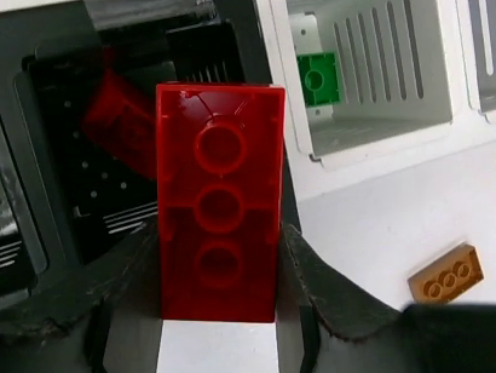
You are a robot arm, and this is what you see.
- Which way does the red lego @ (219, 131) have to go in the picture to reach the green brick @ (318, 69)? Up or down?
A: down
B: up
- B
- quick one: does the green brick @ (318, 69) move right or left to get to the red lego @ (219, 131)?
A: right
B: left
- B
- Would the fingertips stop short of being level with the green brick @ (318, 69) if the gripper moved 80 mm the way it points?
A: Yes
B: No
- A
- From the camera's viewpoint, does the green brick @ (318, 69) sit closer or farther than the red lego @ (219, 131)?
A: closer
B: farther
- B
